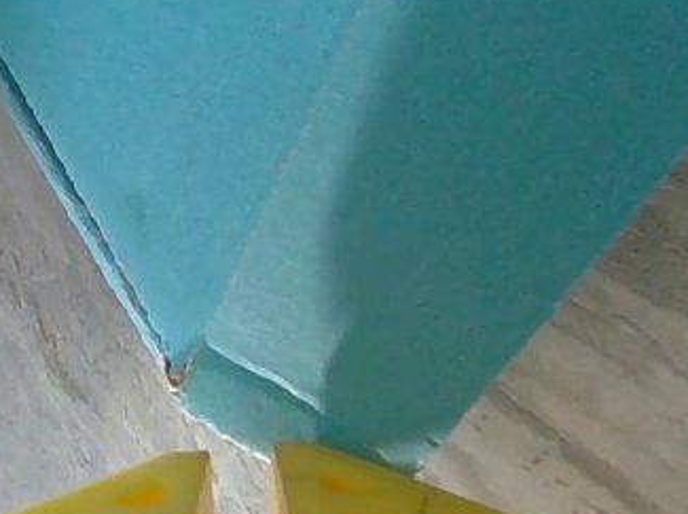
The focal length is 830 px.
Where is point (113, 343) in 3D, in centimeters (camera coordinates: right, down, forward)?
(-5.0, 1.9, 17.8)

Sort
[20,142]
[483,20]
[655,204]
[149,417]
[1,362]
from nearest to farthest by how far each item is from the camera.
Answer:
[483,20] → [655,204] → [149,417] → [20,142] → [1,362]

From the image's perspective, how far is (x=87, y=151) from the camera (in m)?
0.112

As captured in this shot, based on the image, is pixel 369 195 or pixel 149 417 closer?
pixel 369 195

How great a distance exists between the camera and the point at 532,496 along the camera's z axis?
0.104m

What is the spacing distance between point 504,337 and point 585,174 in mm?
20

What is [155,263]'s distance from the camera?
0.102 meters

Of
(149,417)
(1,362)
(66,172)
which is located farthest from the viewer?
(1,362)

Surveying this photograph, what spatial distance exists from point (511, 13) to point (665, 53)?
0.46 inches

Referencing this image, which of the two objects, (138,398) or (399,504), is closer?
(399,504)

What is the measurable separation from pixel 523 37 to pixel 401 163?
0.015m

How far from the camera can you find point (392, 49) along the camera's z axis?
69 millimetres

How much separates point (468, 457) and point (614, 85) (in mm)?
58

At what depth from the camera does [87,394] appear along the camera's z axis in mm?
191

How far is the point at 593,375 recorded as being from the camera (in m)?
0.094

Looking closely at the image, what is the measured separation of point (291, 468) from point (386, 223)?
0.028 m

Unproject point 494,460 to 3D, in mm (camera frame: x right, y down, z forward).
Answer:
(18, 24, 107)

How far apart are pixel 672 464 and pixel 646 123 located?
0.039m

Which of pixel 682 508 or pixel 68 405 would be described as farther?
pixel 68 405

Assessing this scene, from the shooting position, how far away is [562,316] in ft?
0.314

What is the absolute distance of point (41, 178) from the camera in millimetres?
191

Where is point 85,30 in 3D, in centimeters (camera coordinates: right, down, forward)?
(-3.5, -3.1, 10.6)

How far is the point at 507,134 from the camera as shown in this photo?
0.228 ft
